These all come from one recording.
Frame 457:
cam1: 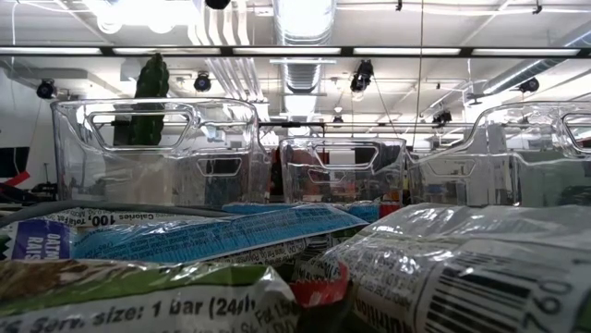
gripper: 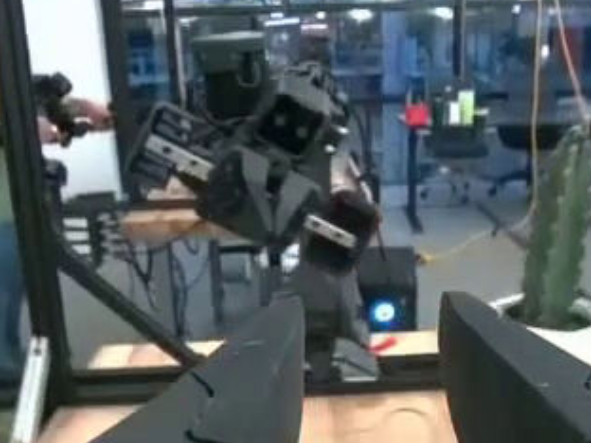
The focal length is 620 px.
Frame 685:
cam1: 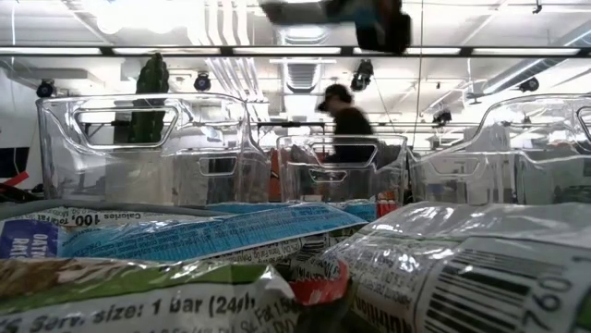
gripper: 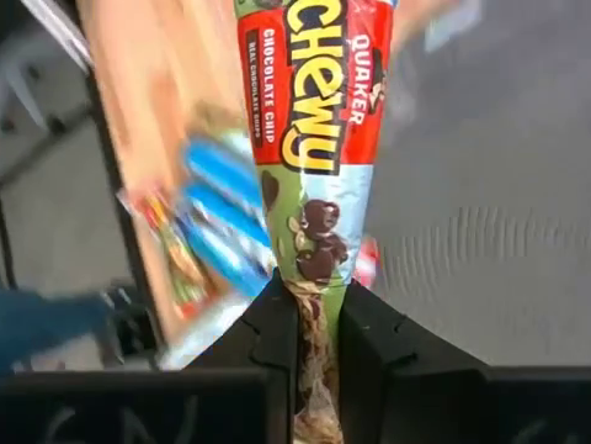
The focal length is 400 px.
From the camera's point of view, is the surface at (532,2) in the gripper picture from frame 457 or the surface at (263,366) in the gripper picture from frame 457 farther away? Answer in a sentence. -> Of the pair the surface at (263,366) in the gripper picture from frame 457 and the surface at (532,2) in the gripper picture from frame 457, the one farther out is the surface at (532,2) in the gripper picture from frame 457.
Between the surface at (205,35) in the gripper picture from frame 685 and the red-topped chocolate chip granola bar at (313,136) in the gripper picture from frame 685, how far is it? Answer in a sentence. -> The distance separating the red-topped chocolate chip granola bar at (313,136) in the gripper picture from frame 685 and the surface at (205,35) in the gripper picture from frame 685 is roughly 0.3 m.
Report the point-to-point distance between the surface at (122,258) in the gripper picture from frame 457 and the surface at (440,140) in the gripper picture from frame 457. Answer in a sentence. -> Measured point to point, the surface at (122,258) in the gripper picture from frame 457 and the surface at (440,140) in the gripper picture from frame 457 are 3.0 m apart.
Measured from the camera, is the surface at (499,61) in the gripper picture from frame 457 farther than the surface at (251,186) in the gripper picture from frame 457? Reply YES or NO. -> YES
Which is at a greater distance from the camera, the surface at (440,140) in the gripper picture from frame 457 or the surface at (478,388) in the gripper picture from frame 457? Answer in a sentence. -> Comparing the surface at (478,388) in the gripper picture from frame 457 and the surface at (440,140) in the gripper picture from frame 457, the more distant object is the surface at (440,140) in the gripper picture from frame 457.
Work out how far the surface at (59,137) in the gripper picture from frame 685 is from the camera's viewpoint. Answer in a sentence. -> Measured from the camera, the surface at (59,137) in the gripper picture from frame 685 is 1.8 m away.
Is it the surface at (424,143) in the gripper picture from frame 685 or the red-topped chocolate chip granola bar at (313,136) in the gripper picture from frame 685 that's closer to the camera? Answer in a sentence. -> Of the surface at (424,143) in the gripper picture from frame 685 and the red-topped chocolate chip granola bar at (313,136) in the gripper picture from frame 685, the camera is closer to the red-topped chocolate chip granola bar at (313,136) in the gripper picture from frame 685.
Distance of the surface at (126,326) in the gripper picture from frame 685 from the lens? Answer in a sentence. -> From the lens, the surface at (126,326) in the gripper picture from frame 685 is about 0.3 m away.
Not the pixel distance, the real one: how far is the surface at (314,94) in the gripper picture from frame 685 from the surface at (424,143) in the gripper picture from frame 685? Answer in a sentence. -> Measured in 3D, the distance from the surface at (314,94) in the gripper picture from frame 685 to the surface at (424,143) in the gripper picture from frame 685 is 0.2 m.
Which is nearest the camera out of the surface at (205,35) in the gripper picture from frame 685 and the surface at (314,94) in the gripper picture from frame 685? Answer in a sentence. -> From the camera's viewpoint, the closer of the surface at (205,35) in the gripper picture from frame 685 and the surface at (314,94) in the gripper picture from frame 685 is the surface at (314,94) in the gripper picture from frame 685.
